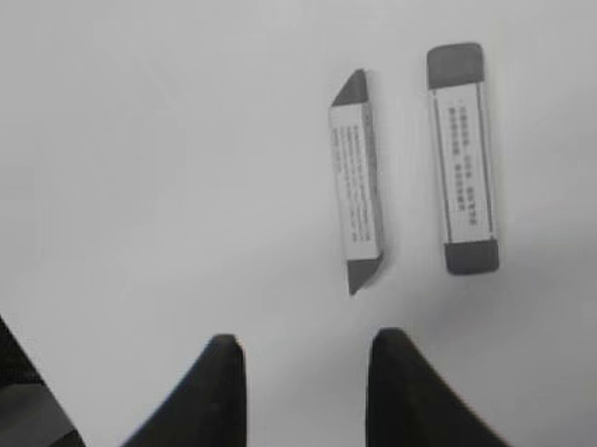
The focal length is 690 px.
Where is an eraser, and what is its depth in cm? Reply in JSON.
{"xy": [457, 99], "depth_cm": 19.2}
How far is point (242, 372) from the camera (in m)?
0.115
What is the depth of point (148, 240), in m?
0.236
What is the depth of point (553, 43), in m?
0.192
